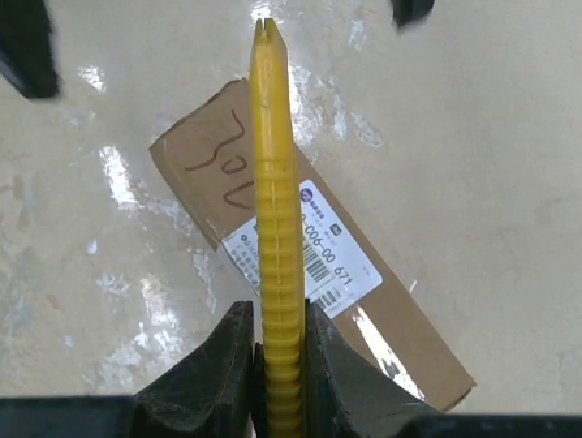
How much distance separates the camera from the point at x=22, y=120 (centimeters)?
Approximately 38.7 cm.
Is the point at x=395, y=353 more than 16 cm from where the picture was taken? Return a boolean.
True
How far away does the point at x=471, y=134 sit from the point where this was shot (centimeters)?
Approximately 38.3 cm.
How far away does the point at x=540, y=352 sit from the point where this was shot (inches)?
Approximately 14.3 in.
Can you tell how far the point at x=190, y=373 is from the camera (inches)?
Approximately 3.6 in.
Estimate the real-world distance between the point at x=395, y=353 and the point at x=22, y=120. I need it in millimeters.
Approximately 319 mm.
